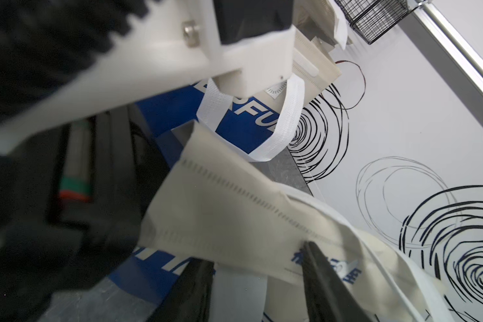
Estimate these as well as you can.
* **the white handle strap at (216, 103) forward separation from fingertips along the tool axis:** 11.3 cm
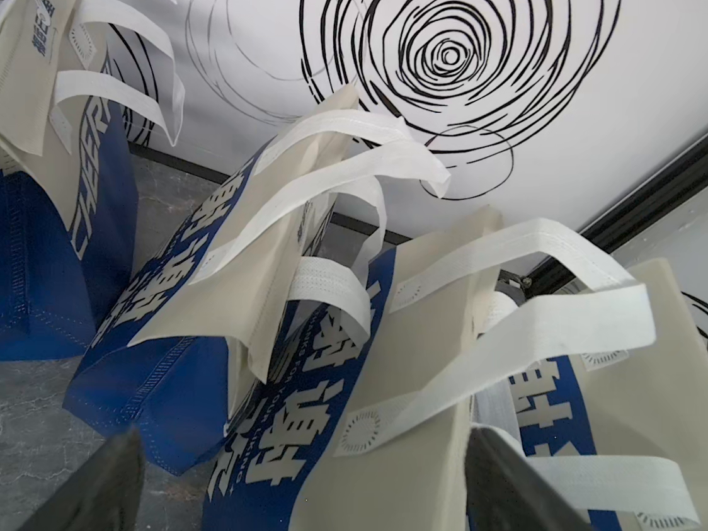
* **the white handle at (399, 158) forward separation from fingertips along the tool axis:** 16.3 cm
